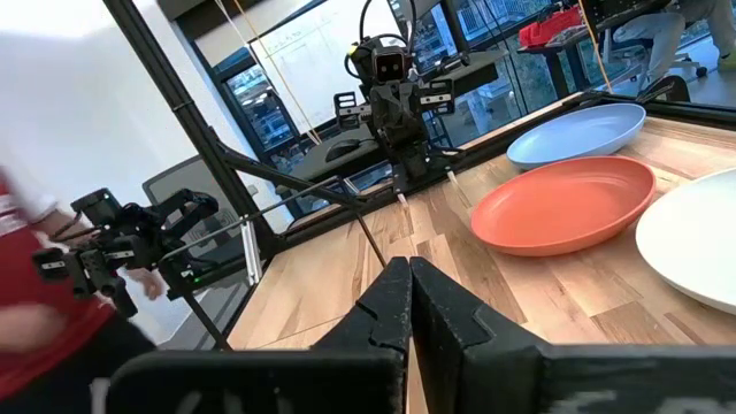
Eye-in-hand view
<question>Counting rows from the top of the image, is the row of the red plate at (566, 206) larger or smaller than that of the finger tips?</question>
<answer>Smaller.</answer>
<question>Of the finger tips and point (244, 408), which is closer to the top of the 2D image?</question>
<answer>The finger tips.</answer>
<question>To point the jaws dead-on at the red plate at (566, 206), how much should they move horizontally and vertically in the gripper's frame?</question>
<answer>21.8 cm to the right; 10.0 cm down.</answer>
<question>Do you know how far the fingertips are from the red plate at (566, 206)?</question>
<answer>40.6 cm.</answer>
